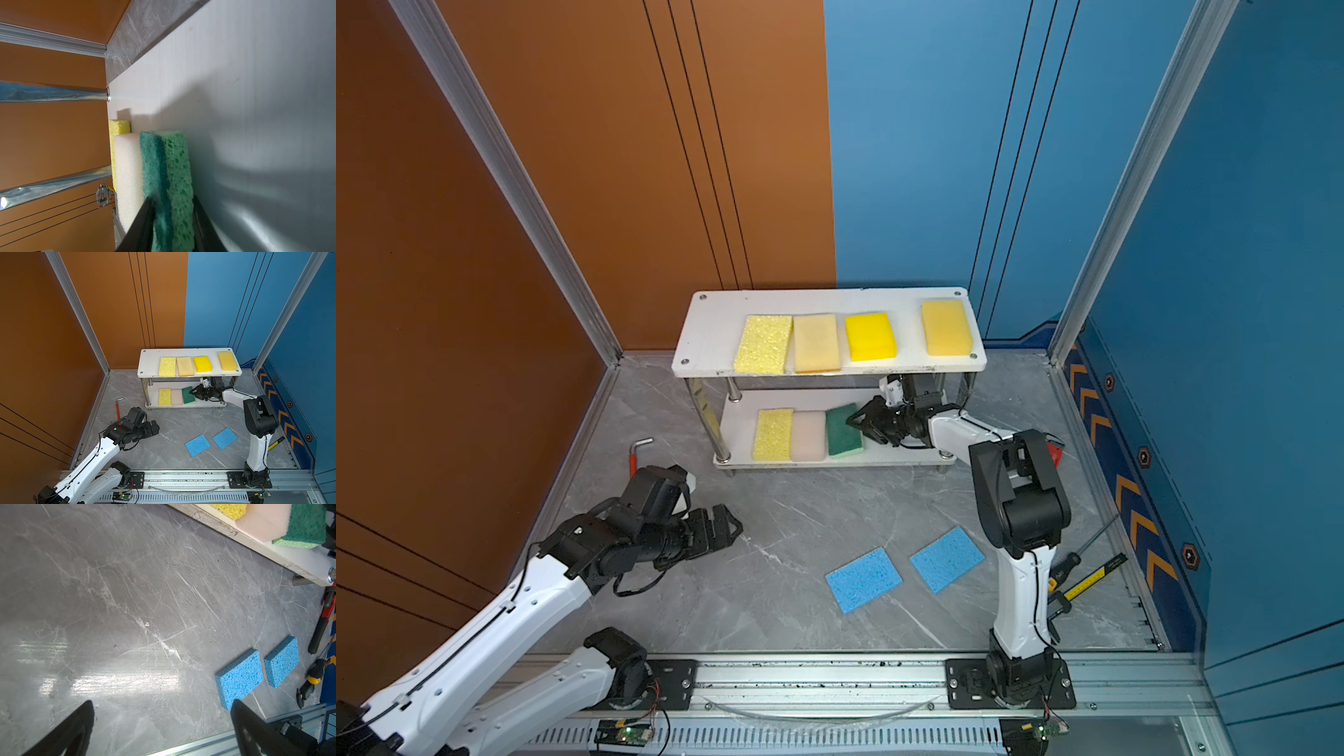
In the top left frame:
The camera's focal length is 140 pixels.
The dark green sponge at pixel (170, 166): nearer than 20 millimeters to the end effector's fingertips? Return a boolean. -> False
